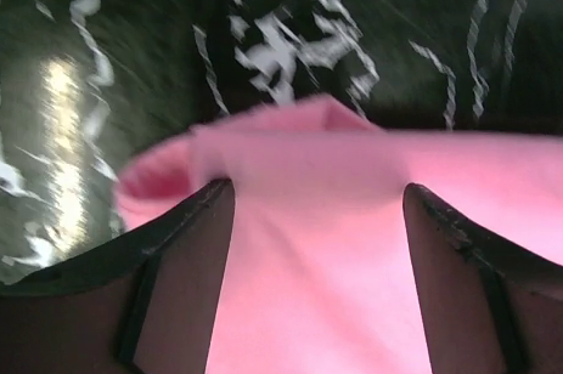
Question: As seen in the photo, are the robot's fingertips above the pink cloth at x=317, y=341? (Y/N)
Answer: Y.

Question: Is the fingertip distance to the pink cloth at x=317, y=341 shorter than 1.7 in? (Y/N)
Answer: N.

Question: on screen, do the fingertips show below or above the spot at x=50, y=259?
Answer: Above.

